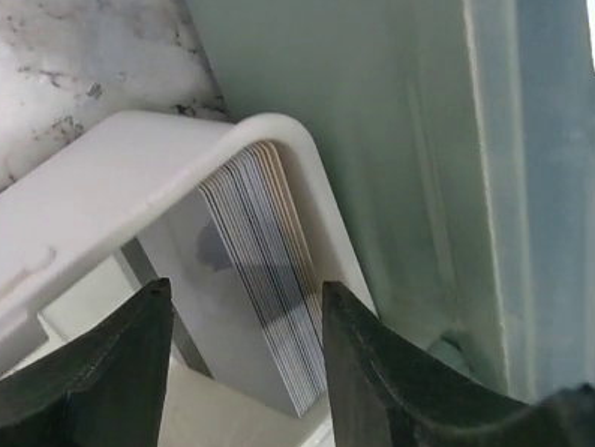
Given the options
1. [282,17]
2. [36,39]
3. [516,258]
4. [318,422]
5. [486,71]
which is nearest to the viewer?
[486,71]

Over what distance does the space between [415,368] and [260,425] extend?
9.8cm

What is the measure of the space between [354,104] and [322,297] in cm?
5.5

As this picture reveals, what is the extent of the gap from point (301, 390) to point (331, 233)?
0.051 metres

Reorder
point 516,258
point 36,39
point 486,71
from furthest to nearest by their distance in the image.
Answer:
point 36,39 → point 516,258 → point 486,71

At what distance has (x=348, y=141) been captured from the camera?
130 mm

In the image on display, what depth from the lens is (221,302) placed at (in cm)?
15.3

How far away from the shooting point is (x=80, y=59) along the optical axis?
15.1 centimetres

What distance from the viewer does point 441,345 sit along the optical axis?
144 mm

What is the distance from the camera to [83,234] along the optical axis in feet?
0.361

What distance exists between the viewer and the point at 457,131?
90 mm

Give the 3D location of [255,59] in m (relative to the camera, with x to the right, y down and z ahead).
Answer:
(-0.010, -0.040, 0.144)

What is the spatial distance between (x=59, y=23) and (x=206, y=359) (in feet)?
0.350

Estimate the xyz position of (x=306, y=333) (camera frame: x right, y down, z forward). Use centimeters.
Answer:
(0.2, 3.0, 16.0)

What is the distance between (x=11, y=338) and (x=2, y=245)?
28 millimetres

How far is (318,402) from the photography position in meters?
0.176

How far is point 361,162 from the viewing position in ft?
0.427

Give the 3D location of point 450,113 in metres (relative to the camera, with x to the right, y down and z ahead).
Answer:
(0.023, -0.017, 0.089)

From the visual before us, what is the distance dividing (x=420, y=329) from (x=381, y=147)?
56 mm

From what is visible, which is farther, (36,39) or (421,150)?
(36,39)

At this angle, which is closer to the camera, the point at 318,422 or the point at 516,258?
the point at 516,258

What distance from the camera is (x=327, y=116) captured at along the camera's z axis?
0.428 ft

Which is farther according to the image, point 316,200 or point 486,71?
point 316,200
